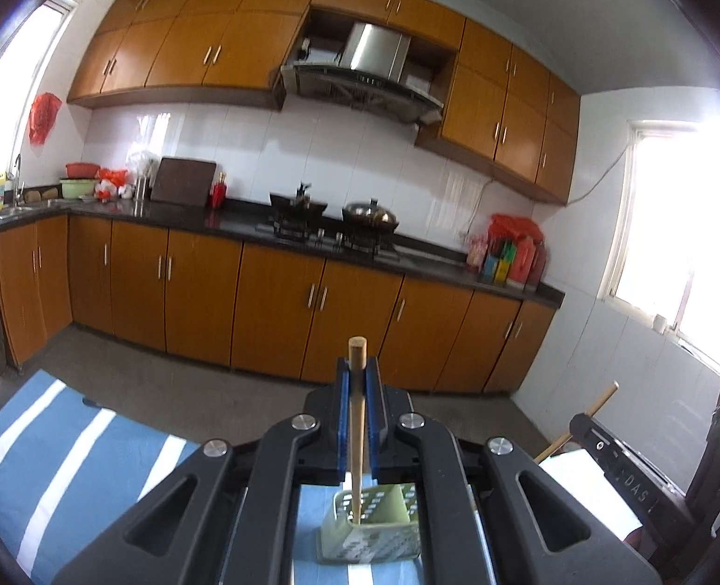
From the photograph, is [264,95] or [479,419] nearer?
[264,95]

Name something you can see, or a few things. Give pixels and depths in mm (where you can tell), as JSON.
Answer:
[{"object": "wooden chopstick", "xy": [357, 430]}, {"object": "perforated green holder", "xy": [372, 533], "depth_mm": 172}, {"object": "blue striped cloth", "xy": [78, 463]}]

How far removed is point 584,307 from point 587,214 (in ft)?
2.083

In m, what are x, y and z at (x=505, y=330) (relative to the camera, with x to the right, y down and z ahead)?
(0.889, 0.230, 1.575)

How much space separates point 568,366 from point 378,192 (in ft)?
5.489

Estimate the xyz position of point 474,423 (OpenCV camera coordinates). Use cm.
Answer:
(69.4, 78.9, 149.9)

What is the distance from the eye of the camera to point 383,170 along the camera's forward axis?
5.630 ft

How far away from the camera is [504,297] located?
4.901ft

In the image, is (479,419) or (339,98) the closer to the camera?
(339,98)

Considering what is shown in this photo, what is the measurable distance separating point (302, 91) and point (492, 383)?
221.3 cm

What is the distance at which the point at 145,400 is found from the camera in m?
0.978

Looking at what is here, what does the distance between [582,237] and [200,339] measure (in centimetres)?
239.2

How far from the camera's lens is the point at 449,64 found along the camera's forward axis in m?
1.267

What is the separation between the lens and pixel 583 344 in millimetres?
1346

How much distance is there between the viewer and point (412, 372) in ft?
5.122

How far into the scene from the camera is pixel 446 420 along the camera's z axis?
4.872ft

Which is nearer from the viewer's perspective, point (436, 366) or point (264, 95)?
point (264, 95)

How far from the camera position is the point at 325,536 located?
0.202 metres
